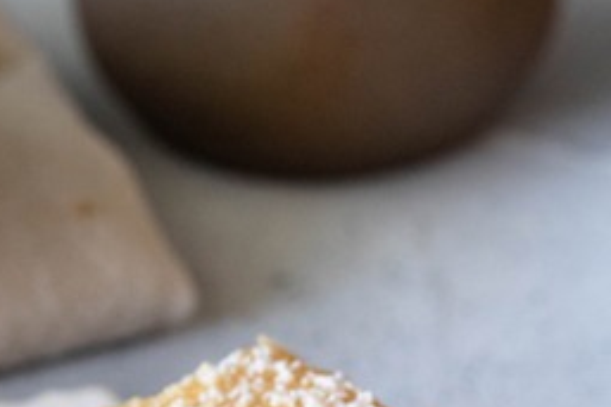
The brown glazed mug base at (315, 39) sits 576 mm from the camera.
